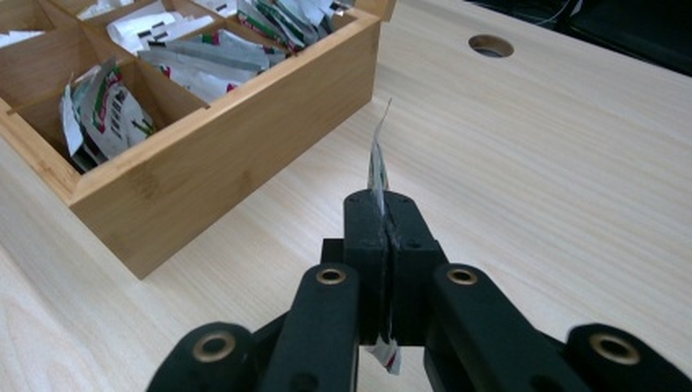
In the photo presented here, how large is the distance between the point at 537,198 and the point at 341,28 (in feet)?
0.612

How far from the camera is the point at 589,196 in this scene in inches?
10.30

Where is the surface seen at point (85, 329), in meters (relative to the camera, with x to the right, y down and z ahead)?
(-0.139, 0.072, 0.189)

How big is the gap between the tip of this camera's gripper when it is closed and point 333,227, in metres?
0.125

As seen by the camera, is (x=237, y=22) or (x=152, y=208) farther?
(x=237, y=22)

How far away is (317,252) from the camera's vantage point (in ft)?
0.734

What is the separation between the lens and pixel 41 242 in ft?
0.720

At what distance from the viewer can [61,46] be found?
24.2 cm

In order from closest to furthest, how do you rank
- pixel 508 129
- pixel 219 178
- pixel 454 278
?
pixel 454 278, pixel 219 178, pixel 508 129

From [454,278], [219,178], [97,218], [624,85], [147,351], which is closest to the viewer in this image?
[454,278]

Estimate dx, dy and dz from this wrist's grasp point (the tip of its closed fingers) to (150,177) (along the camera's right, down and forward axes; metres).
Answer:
(-0.105, -0.016, 0.062)

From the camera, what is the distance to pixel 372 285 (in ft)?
0.261

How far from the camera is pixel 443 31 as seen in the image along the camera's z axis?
40.7 cm

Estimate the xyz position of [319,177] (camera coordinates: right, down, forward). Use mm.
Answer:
(-19, -14, 262)

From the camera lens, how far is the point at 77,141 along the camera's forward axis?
15.5cm

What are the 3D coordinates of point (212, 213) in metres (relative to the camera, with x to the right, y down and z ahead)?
(-0.085, 0.011, 0.227)

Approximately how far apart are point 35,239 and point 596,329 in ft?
0.941

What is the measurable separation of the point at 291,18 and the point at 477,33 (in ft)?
0.862

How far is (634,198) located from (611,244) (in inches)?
2.13

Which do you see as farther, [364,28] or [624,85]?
[624,85]

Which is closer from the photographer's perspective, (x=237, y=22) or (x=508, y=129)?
(x=237, y=22)

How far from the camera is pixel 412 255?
0.249 ft

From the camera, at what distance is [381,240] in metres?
0.081

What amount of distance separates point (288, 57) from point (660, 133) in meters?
0.326

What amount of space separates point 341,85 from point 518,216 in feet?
0.523

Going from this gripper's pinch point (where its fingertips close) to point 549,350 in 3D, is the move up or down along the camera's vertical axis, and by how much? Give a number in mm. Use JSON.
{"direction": "down", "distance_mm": 16}

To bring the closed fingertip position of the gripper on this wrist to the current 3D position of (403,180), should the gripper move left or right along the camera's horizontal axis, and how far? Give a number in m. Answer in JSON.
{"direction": "right", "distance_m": 0.035}
